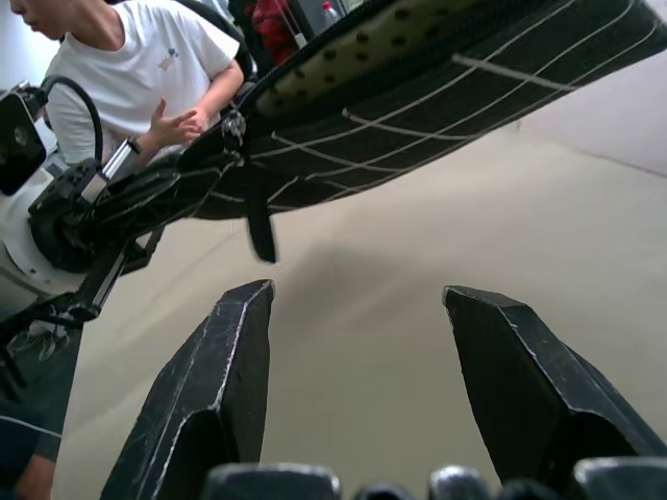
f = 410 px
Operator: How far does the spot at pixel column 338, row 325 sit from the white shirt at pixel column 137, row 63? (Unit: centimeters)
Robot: 99.5
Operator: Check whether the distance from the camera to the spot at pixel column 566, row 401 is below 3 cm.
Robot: no
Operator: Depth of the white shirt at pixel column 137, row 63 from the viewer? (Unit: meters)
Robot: 0.968
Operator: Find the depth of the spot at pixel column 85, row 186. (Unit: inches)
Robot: 8.3
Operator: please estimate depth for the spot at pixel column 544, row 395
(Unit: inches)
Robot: 2.4
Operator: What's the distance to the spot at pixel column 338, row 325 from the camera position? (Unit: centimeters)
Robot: 23.7
